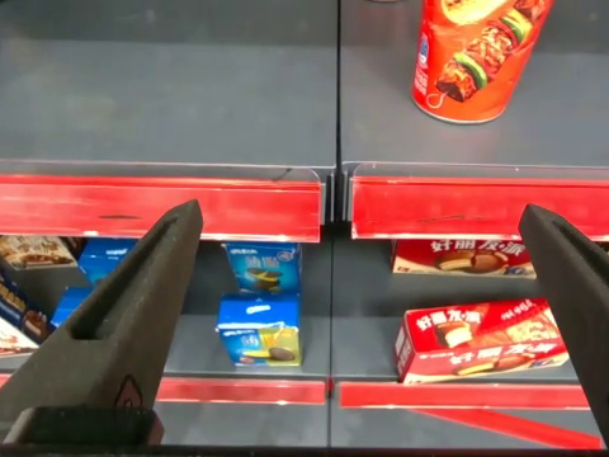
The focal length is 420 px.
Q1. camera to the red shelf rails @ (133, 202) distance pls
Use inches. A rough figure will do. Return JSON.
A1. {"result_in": 10}

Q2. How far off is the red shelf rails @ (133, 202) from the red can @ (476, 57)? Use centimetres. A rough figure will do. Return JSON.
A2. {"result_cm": 22}

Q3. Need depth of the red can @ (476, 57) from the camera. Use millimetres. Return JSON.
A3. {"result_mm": 231}

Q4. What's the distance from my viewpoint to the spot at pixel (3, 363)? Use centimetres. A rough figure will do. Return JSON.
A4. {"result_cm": 61}

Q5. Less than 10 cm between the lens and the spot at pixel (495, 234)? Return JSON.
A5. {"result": false}

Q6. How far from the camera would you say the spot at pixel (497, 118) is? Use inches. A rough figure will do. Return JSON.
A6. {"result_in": 10}

